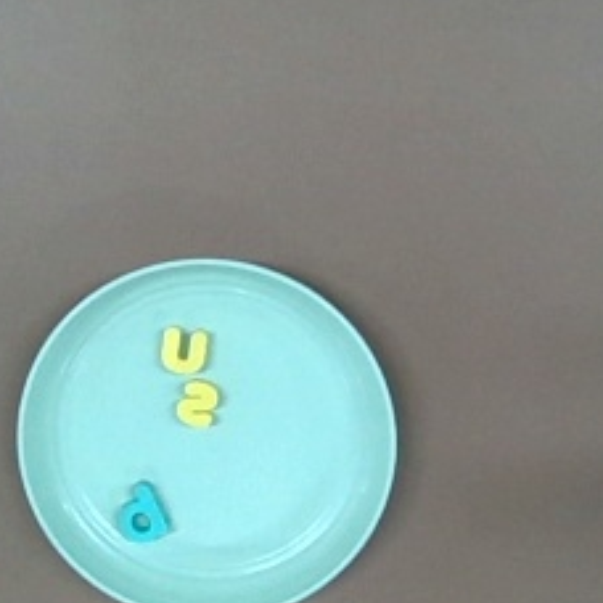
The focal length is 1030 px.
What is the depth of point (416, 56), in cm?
52.6
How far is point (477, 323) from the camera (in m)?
0.550
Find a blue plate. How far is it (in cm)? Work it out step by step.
Pixel: (210, 485)
Opposite edges: (19, 440), (395, 440)
Span in the image = 395 − 19 = 376 px
Real span ≈ 19.9 cm
Distance = focal length × real span ÷ span in the image = 1030 × 19.9 ÷ 376 = 54.5 cm
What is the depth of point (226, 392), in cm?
55.3
